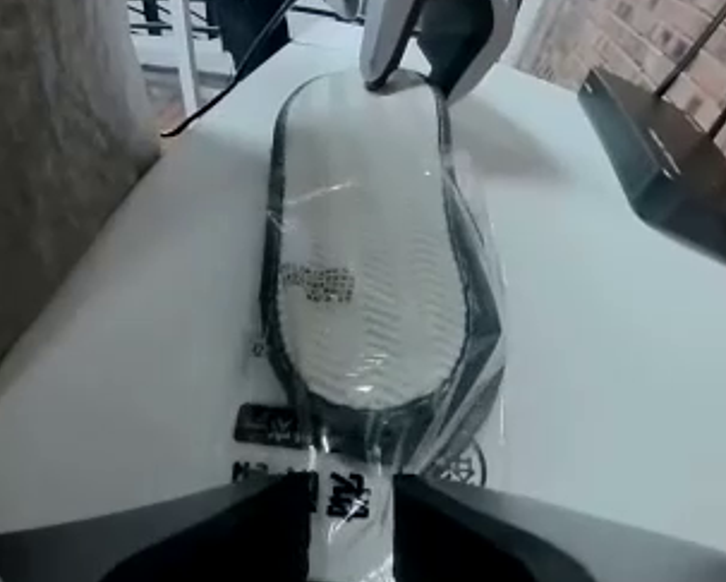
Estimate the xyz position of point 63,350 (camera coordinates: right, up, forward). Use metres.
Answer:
(-0.143, -0.028, 0.140)

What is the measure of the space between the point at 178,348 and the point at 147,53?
100.09 inches

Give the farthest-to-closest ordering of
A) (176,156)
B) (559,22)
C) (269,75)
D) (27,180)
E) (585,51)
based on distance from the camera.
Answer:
1. (559,22)
2. (585,51)
3. (269,75)
4. (176,156)
5. (27,180)

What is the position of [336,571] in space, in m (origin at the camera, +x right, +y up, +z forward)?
(-0.009, -0.103, 0.112)

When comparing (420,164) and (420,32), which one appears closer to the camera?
(420,164)

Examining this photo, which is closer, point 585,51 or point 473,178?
point 473,178

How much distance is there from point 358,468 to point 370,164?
0.494 feet

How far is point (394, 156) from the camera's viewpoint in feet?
0.63

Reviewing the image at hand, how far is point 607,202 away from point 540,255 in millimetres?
120

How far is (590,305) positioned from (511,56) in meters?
1.64

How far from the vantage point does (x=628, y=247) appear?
0.24 m

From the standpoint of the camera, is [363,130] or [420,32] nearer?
[363,130]

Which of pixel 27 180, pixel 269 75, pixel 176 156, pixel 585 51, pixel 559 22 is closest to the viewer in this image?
pixel 27 180

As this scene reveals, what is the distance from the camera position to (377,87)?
0.22m

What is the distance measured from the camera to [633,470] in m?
0.15

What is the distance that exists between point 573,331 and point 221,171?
0.24 metres

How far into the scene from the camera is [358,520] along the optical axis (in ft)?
0.41

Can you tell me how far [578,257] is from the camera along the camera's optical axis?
22.5cm

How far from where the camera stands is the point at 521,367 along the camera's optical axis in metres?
0.17

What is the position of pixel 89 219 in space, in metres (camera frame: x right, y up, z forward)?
(-0.159, 0.042, 0.177)

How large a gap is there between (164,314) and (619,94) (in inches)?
18.70

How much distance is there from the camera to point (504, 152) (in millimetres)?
284

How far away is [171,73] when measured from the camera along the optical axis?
177.2cm
